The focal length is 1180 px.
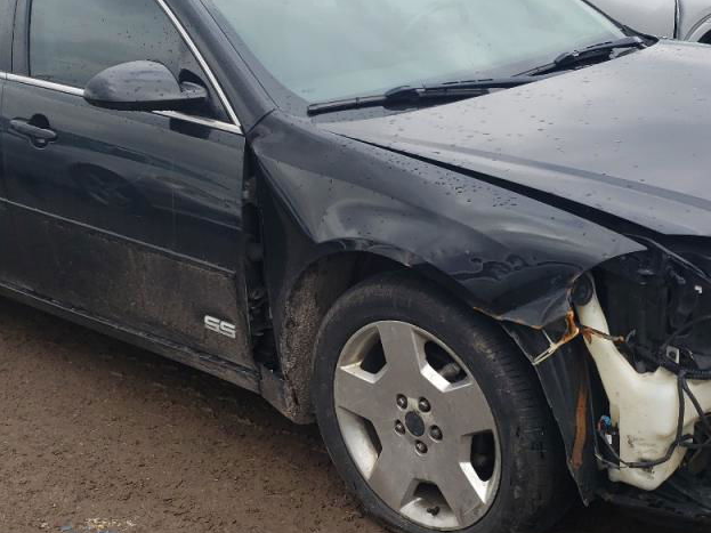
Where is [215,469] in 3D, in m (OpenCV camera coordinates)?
(-0.46, 0.67, 3.92)

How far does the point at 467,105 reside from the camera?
3.48 meters

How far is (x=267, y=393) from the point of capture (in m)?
3.67

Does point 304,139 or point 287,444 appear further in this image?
point 287,444

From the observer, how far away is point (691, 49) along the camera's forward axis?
4.18 m

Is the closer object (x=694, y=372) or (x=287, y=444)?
(x=694, y=372)

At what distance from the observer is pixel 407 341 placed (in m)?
3.12

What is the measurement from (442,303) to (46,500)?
1596mm

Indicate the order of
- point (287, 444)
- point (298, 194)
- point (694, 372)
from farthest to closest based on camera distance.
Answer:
point (287, 444) → point (298, 194) → point (694, 372)

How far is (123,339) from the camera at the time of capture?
13.5 feet

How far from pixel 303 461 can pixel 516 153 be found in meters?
1.40

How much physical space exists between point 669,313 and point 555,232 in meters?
0.32

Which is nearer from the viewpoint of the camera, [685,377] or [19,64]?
[685,377]

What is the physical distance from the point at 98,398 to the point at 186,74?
4.87ft

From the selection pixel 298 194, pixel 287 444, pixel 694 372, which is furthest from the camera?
pixel 287 444

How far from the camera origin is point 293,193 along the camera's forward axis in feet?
10.9

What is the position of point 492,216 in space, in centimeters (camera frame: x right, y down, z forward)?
(34, -12, 288)

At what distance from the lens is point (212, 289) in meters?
3.66

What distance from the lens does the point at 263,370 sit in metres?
3.66

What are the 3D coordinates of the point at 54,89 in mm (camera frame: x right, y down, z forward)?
(-1040, -611, 4084)

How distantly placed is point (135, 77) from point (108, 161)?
43 centimetres

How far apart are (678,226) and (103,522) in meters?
2.00

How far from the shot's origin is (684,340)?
8.91ft
